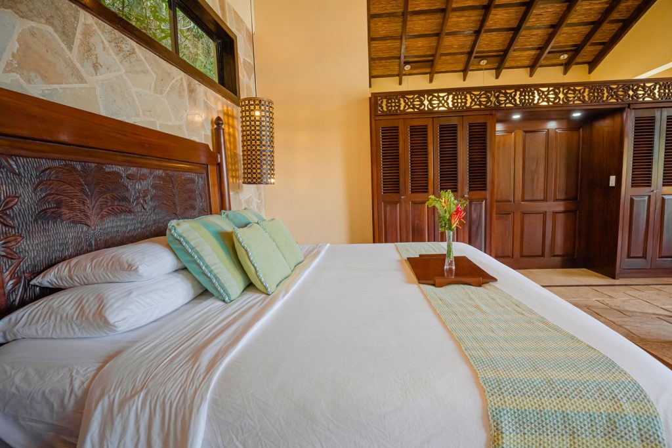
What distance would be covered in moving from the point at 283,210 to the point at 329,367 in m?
2.98

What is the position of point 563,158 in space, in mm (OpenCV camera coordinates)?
(2975, -858, 3664)

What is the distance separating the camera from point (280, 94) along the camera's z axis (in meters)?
3.45

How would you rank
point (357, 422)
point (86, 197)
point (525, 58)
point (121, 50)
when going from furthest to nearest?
1. point (525, 58)
2. point (121, 50)
3. point (86, 197)
4. point (357, 422)

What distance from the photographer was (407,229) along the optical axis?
332 cm

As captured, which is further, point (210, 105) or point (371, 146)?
point (371, 146)

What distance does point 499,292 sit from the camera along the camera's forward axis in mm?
1191

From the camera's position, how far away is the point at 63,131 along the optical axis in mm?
1076

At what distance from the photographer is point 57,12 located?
3.78 feet

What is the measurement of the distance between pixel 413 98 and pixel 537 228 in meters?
2.44

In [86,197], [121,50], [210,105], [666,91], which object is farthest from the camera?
[666,91]

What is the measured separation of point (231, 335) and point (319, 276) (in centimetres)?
69

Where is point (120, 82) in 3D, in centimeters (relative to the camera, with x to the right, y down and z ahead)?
(-112, -73, 145)

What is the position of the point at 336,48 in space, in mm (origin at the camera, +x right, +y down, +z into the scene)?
(12, -2100, 3357)

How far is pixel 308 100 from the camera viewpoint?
3.44 metres

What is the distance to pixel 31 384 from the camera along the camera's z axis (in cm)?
75

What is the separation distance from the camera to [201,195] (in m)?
1.96

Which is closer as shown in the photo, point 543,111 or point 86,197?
point 86,197

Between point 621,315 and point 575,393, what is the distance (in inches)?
102

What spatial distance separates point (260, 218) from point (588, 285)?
3.62 meters

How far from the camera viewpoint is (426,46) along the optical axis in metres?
3.86

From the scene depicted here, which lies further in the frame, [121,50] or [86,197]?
[121,50]

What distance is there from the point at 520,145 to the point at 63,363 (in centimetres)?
452
